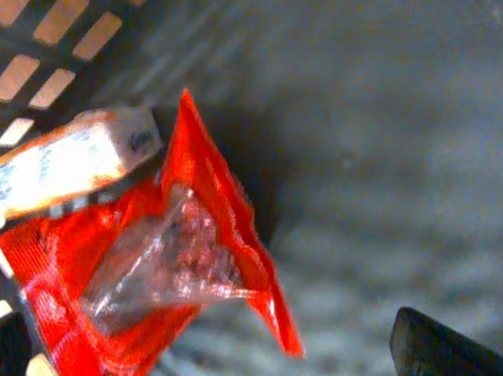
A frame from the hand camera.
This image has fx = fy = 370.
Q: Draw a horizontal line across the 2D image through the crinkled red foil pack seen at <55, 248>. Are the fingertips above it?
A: no
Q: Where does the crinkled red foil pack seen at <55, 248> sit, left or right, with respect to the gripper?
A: left
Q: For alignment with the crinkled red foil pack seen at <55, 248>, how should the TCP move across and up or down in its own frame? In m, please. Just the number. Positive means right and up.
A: [-0.079, -0.032]
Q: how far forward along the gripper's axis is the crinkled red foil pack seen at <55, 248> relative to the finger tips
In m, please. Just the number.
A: 0.085
